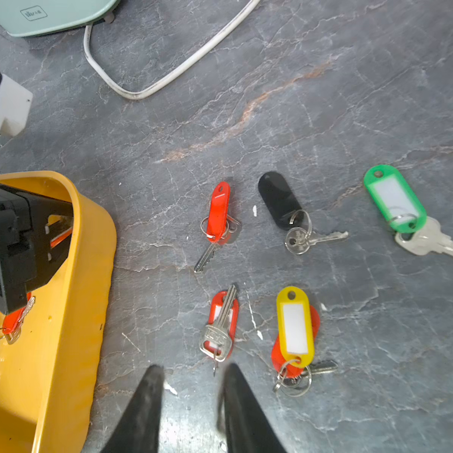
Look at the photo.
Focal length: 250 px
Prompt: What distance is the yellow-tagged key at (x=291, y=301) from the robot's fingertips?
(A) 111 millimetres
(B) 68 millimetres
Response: A

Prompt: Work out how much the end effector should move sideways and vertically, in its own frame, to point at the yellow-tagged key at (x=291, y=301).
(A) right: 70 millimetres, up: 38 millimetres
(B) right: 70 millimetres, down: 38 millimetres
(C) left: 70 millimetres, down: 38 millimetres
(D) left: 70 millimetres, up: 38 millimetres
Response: B

